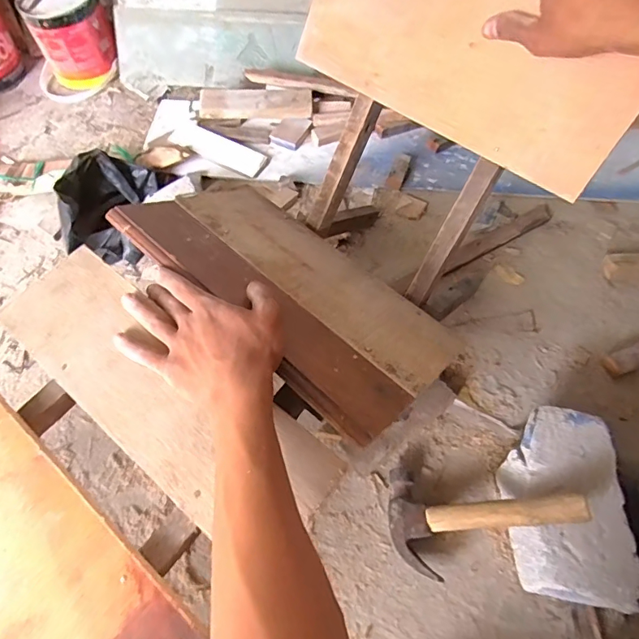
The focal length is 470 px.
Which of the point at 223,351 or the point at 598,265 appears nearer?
the point at 223,351

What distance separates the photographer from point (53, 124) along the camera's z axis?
0.937m

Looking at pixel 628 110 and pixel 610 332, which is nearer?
pixel 628 110

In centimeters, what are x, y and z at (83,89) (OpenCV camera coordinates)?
(-50.6, -49.2, 98.6)

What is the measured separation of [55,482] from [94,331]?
135 mm

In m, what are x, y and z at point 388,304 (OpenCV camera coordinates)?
(0.079, -0.018, 0.539)

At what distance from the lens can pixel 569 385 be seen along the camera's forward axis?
0.696m

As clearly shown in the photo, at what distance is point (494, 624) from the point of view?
0.546 m

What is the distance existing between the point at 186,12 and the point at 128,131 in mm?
254

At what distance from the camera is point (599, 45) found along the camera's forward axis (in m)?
0.377

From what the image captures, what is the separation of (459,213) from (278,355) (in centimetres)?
27.5

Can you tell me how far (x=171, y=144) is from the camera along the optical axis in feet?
2.788

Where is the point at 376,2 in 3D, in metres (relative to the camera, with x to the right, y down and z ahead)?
(0.059, -0.332, 0.494)

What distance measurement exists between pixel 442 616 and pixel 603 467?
0.838 feet

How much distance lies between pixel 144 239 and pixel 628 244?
814mm

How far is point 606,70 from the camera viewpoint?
401 mm

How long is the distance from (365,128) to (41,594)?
0.548 m

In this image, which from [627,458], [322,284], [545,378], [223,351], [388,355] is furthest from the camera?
[545,378]

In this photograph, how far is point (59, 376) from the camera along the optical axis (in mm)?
415

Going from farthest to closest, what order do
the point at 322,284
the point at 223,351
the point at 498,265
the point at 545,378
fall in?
the point at 498,265, the point at 545,378, the point at 322,284, the point at 223,351

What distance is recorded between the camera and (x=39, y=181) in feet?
2.724

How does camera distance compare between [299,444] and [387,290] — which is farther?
[387,290]

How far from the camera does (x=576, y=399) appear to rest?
684 millimetres
